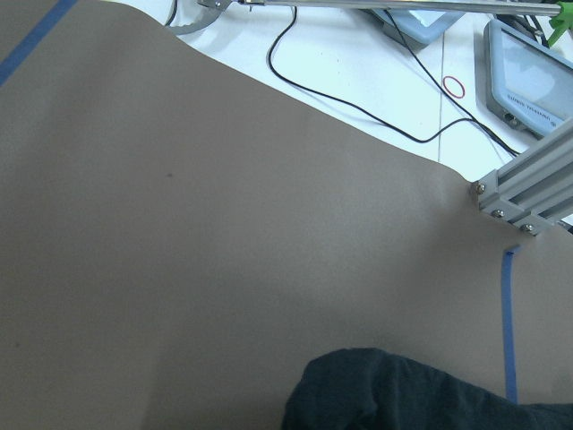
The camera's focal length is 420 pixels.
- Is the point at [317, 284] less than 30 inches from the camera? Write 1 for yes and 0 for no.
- 1
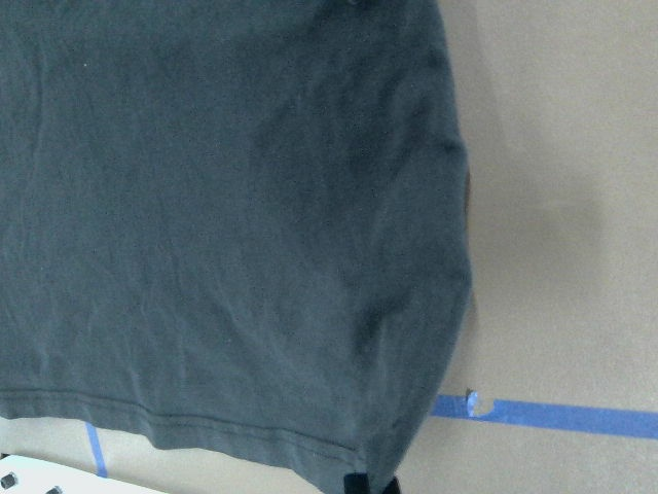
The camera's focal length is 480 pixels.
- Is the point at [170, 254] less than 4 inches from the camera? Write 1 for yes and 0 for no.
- 0
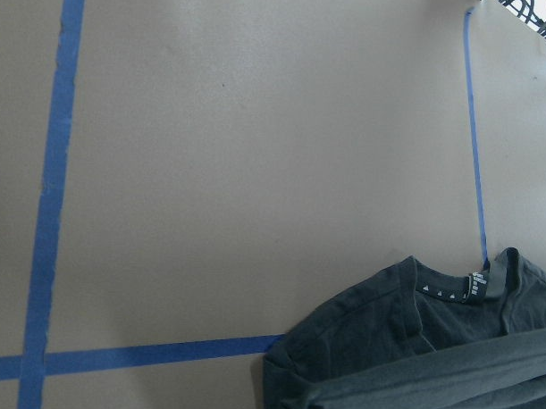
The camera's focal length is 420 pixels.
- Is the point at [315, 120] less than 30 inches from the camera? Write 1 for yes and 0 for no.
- 1
